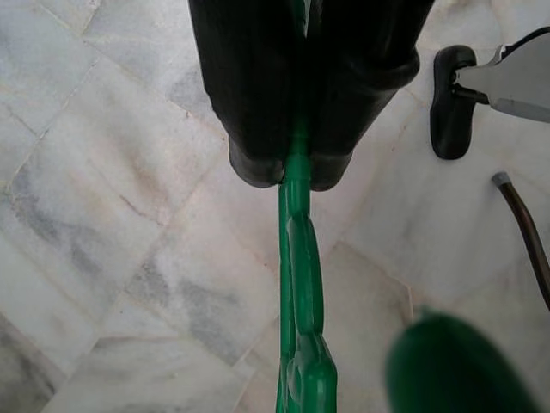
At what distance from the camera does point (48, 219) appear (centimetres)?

63.7 cm.

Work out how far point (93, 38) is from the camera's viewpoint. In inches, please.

23.5 in.

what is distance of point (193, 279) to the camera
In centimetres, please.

65.0 cm.

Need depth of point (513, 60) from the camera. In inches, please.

15.6 in.

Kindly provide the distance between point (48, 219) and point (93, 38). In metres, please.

0.339 m.

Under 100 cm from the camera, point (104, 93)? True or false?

True.

